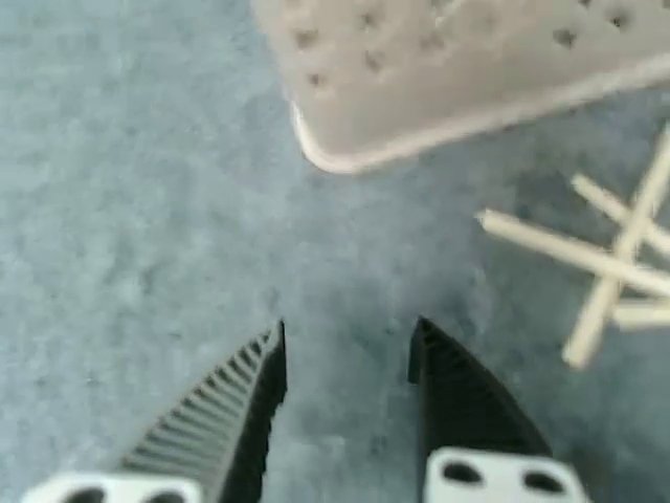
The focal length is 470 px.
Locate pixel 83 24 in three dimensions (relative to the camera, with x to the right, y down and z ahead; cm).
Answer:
(-11.2, -10.1, 21.0)

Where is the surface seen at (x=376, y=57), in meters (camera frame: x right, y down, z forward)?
(0.010, -0.048, 0.116)

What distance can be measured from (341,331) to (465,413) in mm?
65

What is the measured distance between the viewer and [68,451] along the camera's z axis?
158 mm

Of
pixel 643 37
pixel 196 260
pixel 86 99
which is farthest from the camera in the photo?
pixel 86 99

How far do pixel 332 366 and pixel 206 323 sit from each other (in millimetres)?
46

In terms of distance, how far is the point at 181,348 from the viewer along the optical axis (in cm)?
16.0

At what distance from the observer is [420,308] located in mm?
148

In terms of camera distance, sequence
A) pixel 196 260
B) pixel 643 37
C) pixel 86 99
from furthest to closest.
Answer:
pixel 86 99
pixel 196 260
pixel 643 37

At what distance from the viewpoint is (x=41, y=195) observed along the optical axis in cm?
18.9

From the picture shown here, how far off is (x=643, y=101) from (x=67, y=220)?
0.208 meters

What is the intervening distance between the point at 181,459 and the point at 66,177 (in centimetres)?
15.0

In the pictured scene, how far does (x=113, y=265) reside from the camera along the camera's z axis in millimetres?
174

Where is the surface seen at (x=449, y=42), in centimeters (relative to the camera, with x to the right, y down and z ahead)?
(2.8, -5.2, 11.7)

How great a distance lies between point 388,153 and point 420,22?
0.180ft

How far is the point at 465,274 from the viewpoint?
0.486ft

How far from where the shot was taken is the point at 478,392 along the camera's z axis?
0.096m

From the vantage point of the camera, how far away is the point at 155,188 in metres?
0.179

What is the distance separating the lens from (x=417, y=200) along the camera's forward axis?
0.158 metres

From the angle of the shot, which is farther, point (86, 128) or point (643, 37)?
point (86, 128)

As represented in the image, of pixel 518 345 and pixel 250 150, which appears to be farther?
pixel 250 150

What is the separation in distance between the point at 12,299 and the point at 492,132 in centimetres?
18.5

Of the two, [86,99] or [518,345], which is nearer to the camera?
[518,345]
